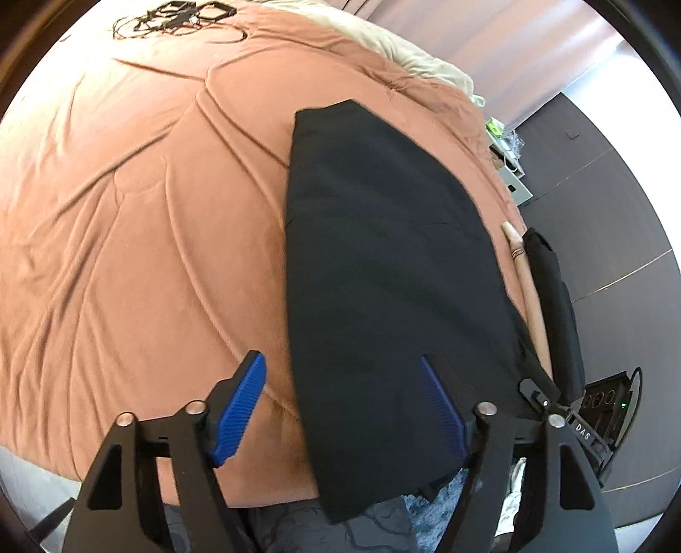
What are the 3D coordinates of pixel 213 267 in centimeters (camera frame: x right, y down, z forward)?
(-9.9, -1.6, 19.1)

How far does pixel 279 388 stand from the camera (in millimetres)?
183

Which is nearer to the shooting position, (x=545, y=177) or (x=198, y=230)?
(x=198, y=230)

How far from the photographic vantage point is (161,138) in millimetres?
203

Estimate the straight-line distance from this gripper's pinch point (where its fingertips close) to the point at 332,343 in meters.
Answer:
0.042

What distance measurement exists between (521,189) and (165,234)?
1769mm

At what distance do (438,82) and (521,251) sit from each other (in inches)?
27.02

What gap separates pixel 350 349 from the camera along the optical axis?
0.172 meters

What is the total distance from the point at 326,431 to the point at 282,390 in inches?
1.94

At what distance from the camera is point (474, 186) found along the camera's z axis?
1.789 ft

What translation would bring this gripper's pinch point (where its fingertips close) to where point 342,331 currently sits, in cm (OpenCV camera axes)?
(0.3, -0.5, 4.6)

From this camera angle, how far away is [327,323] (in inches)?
7.00

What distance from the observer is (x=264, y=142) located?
0.266m

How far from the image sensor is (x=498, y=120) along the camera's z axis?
4.283ft

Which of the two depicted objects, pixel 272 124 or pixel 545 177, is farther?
pixel 545 177

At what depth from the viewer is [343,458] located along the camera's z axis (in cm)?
14.3

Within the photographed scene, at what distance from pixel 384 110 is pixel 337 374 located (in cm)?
55.7

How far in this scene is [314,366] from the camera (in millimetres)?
168

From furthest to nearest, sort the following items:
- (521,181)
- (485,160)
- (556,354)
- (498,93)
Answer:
(521,181)
(498,93)
(485,160)
(556,354)

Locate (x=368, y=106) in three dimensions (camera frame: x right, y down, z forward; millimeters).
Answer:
(64, -378, 450)

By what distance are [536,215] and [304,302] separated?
5.808ft

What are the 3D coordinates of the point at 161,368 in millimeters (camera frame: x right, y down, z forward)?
(-122, 56, 145)

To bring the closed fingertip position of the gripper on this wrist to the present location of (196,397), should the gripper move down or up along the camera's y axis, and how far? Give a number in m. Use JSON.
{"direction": "down", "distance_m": 0.041}

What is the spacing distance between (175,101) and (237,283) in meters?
0.280

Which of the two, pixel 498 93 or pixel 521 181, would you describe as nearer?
pixel 498 93

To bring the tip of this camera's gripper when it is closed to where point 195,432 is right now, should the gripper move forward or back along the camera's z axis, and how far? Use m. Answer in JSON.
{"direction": "back", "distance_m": 0.071}

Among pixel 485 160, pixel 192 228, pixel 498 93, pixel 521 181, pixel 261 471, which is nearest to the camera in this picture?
pixel 261 471
